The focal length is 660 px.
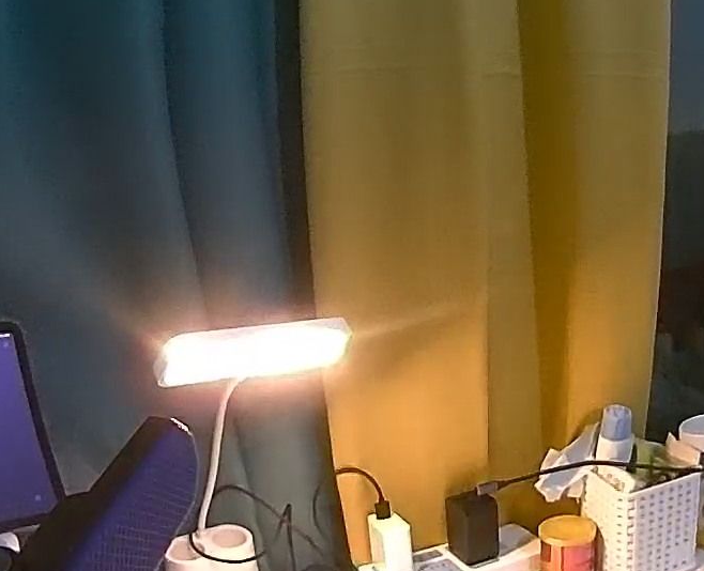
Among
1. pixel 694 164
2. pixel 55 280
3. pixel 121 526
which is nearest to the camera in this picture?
pixel 121 526

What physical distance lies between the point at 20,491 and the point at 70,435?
0.089m

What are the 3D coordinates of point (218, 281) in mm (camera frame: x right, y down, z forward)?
(-110, -2, 533)

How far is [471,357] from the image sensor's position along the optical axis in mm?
584

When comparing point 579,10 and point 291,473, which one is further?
point 291,473

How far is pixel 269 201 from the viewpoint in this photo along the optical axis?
1.777 feet

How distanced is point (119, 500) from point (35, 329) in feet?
1.594

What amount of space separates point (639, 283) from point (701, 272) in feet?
1.612

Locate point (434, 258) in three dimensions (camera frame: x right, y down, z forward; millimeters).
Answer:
(71, -23, 559)

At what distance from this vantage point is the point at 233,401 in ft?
1.864

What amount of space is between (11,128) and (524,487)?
596 mm

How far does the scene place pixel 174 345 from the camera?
40.0cm

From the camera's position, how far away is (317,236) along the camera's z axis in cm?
55.9

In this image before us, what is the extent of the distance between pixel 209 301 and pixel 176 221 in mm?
72

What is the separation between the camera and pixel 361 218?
552 mm

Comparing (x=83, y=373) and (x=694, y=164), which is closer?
(x=83, y=373)

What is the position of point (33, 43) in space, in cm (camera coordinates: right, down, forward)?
(-26.5, -18.5, 46.1)

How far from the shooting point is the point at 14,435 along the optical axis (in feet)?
1.541

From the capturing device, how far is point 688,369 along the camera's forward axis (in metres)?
0.960

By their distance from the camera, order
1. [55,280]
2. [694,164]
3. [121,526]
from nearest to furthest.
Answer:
[121,526], [55,280], [694,164]

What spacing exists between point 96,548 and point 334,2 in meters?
0.504

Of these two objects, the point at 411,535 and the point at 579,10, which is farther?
the point at 411,535

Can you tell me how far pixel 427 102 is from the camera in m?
0.519
